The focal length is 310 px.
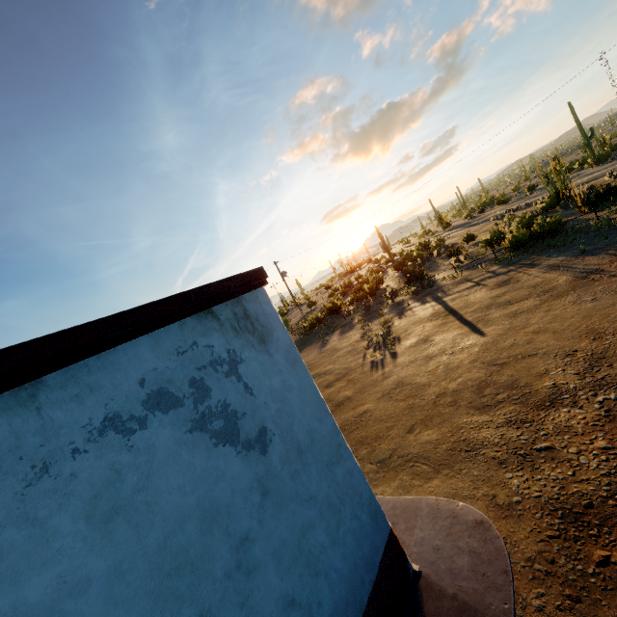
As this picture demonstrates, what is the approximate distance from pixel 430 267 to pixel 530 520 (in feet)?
100

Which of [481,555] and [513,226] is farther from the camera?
[513,226]

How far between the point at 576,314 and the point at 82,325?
39.8ft

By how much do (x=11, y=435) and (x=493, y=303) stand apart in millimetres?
15976

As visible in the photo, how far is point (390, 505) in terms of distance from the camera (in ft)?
19.7

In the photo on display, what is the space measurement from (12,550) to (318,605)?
2878mm

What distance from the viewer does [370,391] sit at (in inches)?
458

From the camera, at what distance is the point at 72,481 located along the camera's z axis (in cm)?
218

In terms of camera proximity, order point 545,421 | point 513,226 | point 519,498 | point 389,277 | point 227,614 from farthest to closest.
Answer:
point 389,277
point 513,226
point 545,421
point 519,498
point 227,614

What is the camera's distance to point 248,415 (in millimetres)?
3432

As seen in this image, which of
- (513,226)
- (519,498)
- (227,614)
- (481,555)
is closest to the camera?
(227,614)

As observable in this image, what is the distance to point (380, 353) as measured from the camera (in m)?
14.8

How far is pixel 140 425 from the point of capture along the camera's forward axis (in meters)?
2.62

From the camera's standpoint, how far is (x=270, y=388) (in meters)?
3.80

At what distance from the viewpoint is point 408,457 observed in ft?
23.3

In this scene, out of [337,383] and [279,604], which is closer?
[279,604]

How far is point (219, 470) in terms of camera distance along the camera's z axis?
2.97 meters

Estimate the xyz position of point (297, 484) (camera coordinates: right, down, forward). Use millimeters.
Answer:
(-129, 2051, 3596)

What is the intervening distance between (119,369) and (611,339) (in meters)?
10.1

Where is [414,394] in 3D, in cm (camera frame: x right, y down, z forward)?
(332, 271, 970)

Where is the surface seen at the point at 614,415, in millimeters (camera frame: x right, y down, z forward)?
(5411, 1883, 5453)

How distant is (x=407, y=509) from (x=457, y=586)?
1.59 meters

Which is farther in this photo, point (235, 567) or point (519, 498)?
point (519, 498)
